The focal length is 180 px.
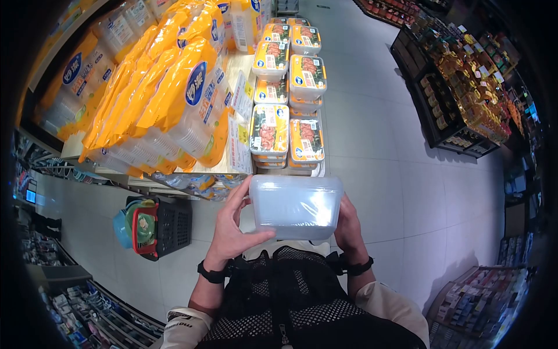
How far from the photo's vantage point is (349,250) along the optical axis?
33.2 cm

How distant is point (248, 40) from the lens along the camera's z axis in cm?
55.3

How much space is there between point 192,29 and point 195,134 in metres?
0.333

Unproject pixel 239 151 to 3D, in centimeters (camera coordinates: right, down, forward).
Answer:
(-11.2, -5.8, 45.3)

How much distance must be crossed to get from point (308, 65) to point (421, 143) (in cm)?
193.0

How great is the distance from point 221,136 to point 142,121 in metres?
0.250

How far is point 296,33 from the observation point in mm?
564

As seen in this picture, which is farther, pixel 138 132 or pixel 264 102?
pixel 264 102

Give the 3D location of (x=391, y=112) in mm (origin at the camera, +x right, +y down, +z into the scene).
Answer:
(1364, -773, 1864)

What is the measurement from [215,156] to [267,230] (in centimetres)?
27.9

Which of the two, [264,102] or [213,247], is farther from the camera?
[264,102]

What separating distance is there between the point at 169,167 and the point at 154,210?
1.653 ft

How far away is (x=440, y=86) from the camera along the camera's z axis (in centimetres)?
138.3

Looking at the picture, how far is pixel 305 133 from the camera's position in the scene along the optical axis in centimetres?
61.7

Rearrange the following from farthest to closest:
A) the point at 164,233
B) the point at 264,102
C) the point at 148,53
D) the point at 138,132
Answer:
the point at 164,233 → the point at 264,102 → the point at 148,53 → the point at 138,132

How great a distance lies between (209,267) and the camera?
28.5 cm

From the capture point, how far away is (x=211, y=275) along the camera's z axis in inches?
11.42

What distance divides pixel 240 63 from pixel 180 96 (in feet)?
1.453

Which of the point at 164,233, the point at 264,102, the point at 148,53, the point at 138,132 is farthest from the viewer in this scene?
the point at 164,233

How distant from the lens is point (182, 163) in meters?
0.454

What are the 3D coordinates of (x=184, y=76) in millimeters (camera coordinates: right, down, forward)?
(-198, -196, 281)

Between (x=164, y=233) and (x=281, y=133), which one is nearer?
(x=281, y=133)

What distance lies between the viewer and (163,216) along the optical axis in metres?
0.863
